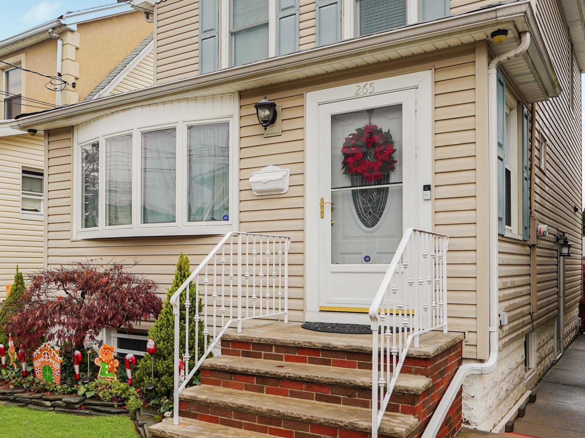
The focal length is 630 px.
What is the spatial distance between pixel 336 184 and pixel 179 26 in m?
4.04

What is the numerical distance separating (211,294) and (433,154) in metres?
2.66

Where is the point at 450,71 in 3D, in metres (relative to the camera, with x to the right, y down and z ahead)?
(1.30, -1.25, 5.46)

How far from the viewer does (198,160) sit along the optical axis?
6847 millimetres

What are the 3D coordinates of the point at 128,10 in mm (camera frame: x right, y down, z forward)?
(-3254, -4127, 11953)

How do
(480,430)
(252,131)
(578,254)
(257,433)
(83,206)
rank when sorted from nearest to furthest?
(257,433)
(480,430)
(252,131)
(83,206)
(578,254)

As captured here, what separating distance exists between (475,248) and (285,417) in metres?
2.13

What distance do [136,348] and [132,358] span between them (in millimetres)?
1061

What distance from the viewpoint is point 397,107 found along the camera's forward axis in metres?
5.76

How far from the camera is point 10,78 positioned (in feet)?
39.9

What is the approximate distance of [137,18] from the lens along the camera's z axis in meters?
12.5

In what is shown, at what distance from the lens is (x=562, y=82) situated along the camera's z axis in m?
10.0

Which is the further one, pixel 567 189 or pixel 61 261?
pixel 567 189

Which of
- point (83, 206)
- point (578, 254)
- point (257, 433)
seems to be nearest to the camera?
point (257, 433)

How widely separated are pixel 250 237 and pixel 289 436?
2365 mm

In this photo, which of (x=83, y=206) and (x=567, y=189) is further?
(x=567, y=189)

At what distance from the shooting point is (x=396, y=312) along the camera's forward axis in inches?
182

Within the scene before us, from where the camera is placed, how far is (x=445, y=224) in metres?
5.47

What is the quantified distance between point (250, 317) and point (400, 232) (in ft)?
5.07

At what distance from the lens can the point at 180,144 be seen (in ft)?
22.6

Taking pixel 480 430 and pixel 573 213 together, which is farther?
pixel 573 213

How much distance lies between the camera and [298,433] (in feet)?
14.1

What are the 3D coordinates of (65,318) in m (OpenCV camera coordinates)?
(-2.32, 1.02, 6.20)
